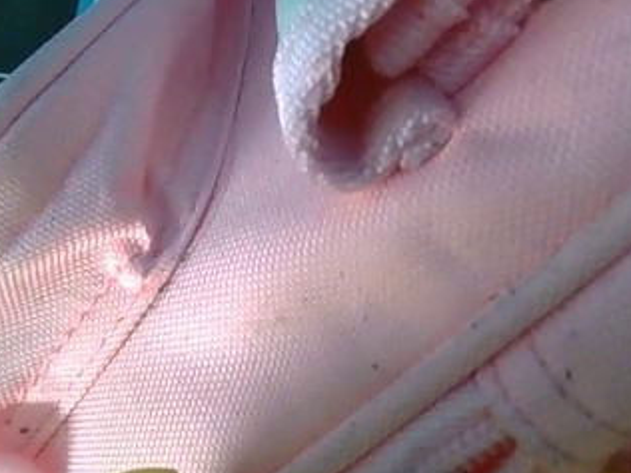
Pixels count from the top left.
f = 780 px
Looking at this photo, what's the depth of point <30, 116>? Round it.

The estimated depth of point <30, 116> from the camera is 0.10 m.

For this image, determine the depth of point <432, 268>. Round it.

In this image, the depth of point <432, 268> is roughly 0.08 m.

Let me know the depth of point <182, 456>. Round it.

From where the picture was taken, point <182, 456> is about 0.10 m away.

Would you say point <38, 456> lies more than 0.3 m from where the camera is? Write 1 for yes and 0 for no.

0

